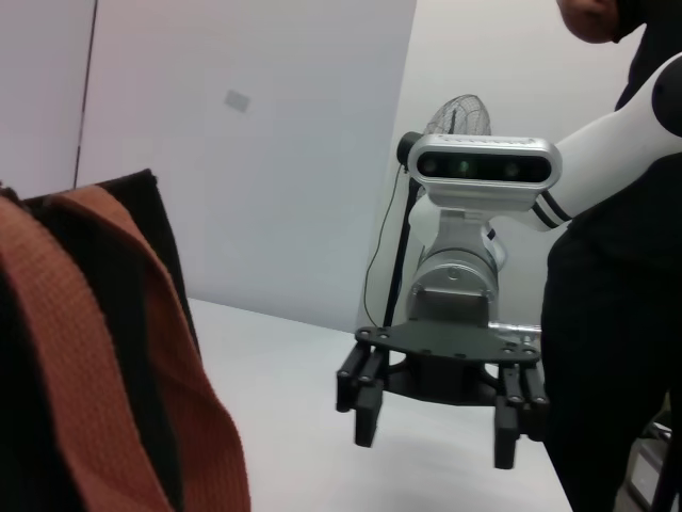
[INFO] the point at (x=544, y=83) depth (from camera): 2.47 m
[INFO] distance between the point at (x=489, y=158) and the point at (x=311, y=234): 0.47 m
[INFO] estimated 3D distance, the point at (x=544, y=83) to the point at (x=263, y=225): 1.95 m
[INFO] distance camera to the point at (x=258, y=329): 0.77 m
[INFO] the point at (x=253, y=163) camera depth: 0.84 m
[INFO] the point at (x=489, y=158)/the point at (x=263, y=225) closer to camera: the point at (x=489, y=158)
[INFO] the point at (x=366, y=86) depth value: 0.81 m
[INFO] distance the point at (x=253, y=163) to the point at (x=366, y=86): 0.17 m
